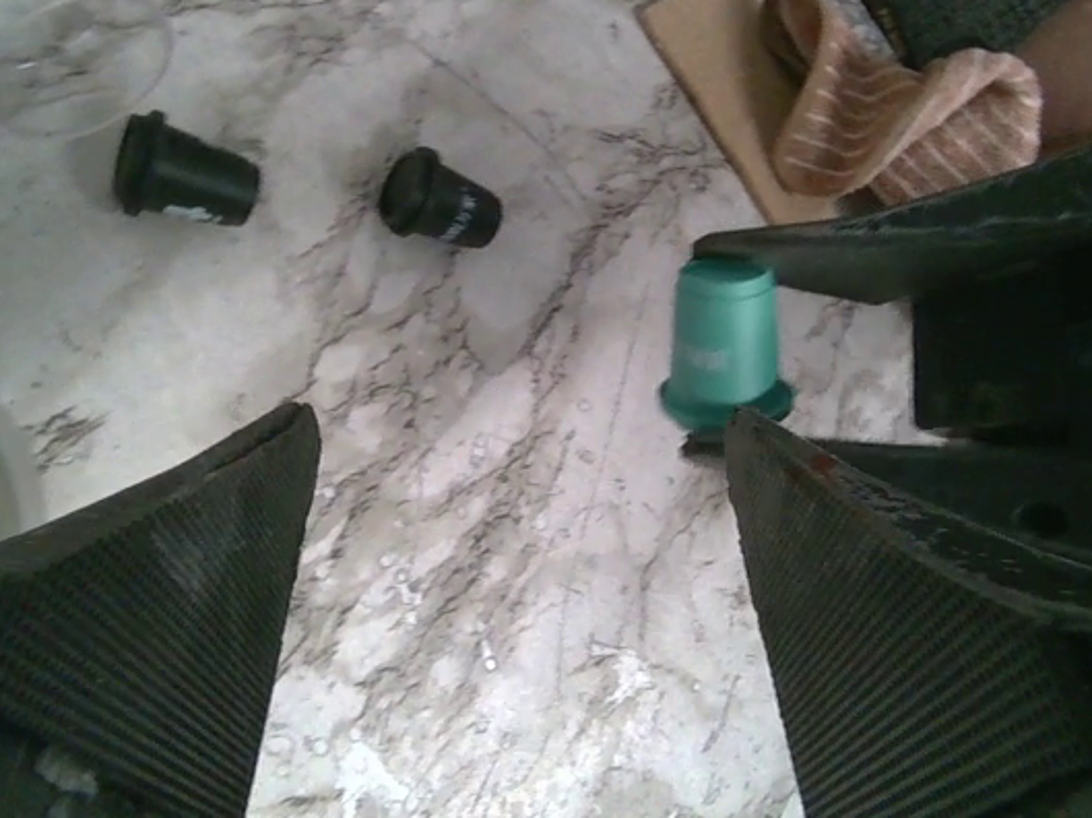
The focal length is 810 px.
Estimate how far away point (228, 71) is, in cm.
31.4
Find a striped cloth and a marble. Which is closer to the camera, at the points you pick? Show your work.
Striped cloth: pixel (874, 124), depth ≈ 44.8 cm
Marble: pixel (521, 631), depth ≈ 30.8 cm
Comparison: 30.8 < 44.8
Answer: marble
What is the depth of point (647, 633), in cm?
33.6
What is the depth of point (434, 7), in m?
0.375
